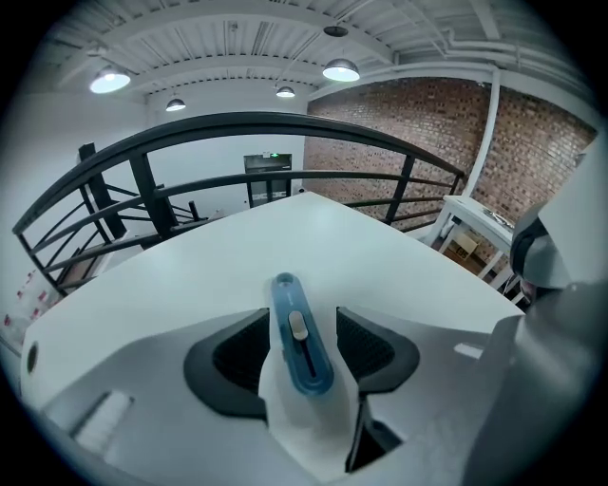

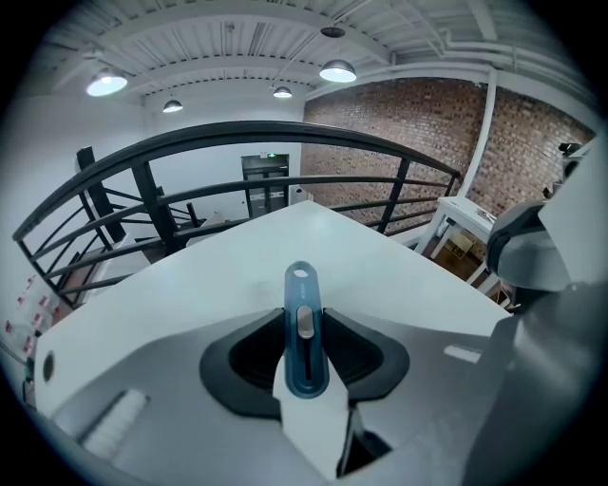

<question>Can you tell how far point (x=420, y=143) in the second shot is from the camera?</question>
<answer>1.80 meters.</answer>
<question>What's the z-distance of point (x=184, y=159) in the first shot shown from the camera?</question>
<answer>Estimated at 3.82 meters.</answer>
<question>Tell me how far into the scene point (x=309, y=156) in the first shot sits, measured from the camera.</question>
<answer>Looks like 5.53 meters.</answer>
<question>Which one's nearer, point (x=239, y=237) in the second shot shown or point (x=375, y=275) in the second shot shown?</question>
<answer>It's point (x=375, y=275) in the second shot shown.</answer>
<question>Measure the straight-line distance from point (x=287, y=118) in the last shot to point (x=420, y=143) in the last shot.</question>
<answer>They're about 5.07 meters apart.</answer>
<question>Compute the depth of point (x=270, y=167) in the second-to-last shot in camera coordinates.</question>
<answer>Looks like 5.79 meters.</answer>
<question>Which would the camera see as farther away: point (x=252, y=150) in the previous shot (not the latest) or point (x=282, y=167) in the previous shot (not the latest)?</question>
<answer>Point (x=282, y=167) in the previous shot (not the latest) is deeper.</answer>
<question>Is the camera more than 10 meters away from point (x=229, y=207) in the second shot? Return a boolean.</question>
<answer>False</answer>
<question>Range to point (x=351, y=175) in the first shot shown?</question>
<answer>Around 0.74 meters.</answer>
